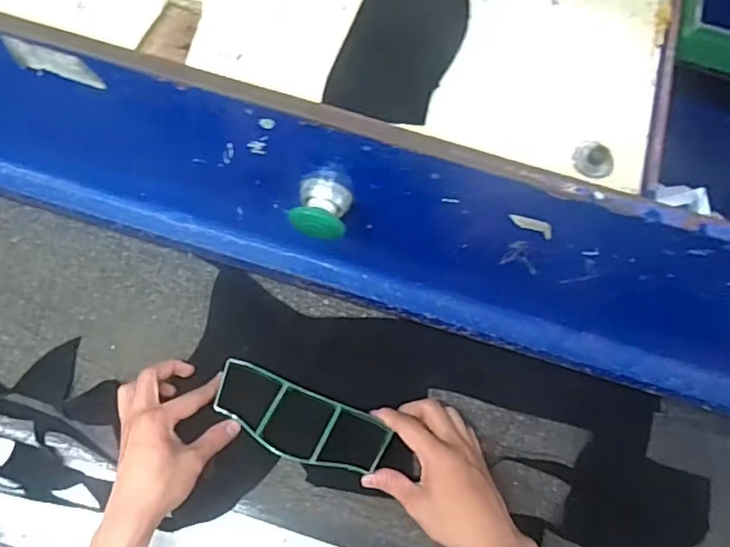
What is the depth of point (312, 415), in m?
0.532
